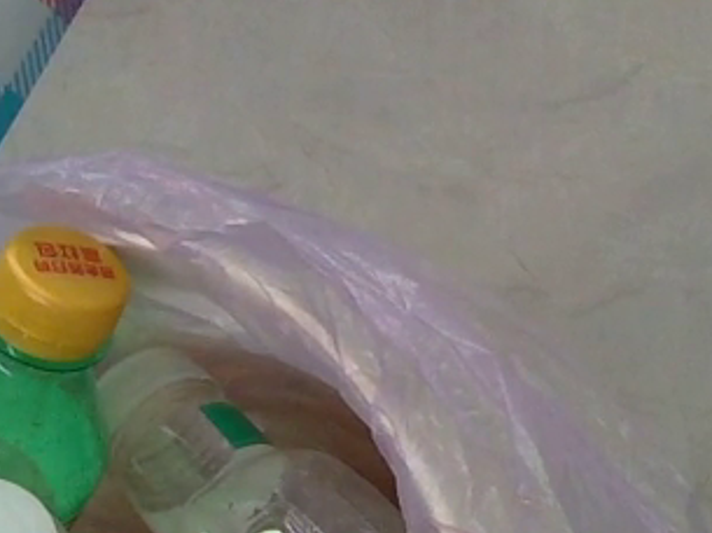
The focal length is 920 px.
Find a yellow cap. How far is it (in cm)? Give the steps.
Pixel: (57, 291)
Endpoints: (26, 351), (84, 234)
Span in the image = sqrt((84 - 26)**2 + (351 - 234)**2) = 131 px
True span ~ 3.0 cm
Distance = focal length * true span / span in the image = 920 * 3.0 / 131 = 21.1 cm
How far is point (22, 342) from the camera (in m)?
0.201
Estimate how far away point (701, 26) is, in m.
0.526
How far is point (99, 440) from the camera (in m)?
0.234
